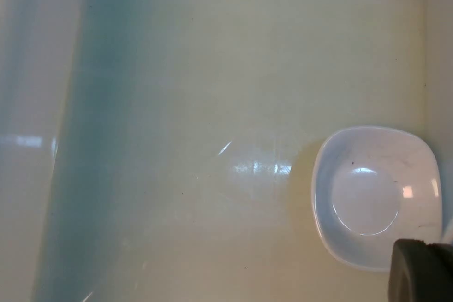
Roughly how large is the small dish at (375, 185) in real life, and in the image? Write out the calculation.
Real size ~ 13.3 cm
Edge pixels: (376, 127), (376, 270)
Size in the image = 270 - 127 = 143 px
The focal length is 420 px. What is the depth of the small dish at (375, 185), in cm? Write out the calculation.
Depth = focal length * real size / size in the image = 420 * 13.3 / 143 = 39.1 cm
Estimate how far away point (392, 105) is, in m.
0.411
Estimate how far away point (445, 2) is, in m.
0.402
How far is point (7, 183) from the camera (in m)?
0.306
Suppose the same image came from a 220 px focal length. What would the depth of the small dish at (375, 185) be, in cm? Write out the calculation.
Depth = focal length * real size / size in the image = 220 * 13.3 / 143 = 20.5 cm
